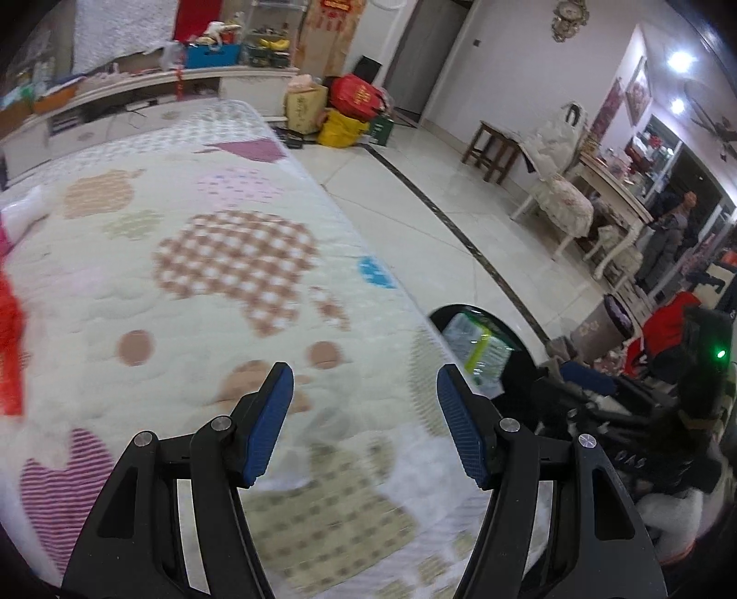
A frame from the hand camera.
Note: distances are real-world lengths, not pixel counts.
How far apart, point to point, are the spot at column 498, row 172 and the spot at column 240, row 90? 2.29 metres
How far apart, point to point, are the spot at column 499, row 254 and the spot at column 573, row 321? 0.59 metres
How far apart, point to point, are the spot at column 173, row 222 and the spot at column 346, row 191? 1.20 metres
